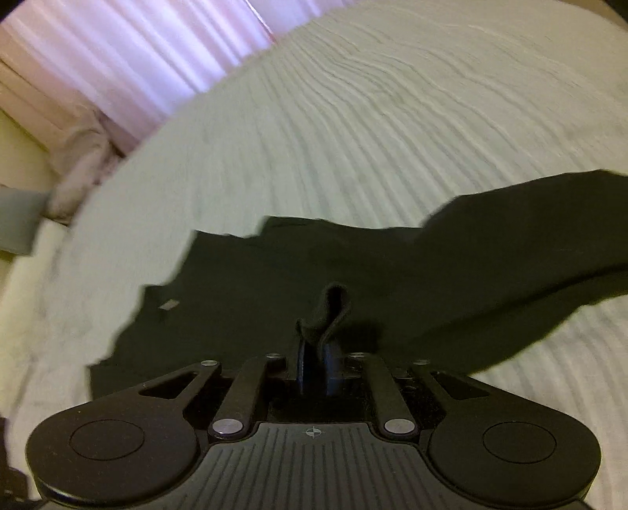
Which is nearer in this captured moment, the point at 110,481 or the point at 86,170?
the point at 110,481

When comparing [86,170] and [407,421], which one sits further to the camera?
[86,170]

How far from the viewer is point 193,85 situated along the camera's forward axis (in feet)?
3.335

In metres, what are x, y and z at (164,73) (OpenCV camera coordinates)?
(-0.628, -0.878, 0.929)

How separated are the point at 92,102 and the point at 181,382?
1.530 m

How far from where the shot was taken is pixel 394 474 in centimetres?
4.4

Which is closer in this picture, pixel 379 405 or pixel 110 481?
pixel 110 481

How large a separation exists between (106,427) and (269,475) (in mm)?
40

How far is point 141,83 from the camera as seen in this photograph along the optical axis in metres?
0.930

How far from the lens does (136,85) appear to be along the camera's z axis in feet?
3.038

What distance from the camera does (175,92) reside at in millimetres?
1019

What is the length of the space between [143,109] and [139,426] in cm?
145.9

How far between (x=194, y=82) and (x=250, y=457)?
54.75 inches

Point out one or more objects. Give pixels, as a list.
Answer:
- grey cushion [16, 220]
- black shirt [334, 306]

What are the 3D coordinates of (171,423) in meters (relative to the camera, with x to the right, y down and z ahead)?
(-0.032, 0.034, 0.056)

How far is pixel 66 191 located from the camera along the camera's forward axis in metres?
0.948

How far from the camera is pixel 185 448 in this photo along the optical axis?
49 mm

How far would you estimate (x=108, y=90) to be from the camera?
0.889m
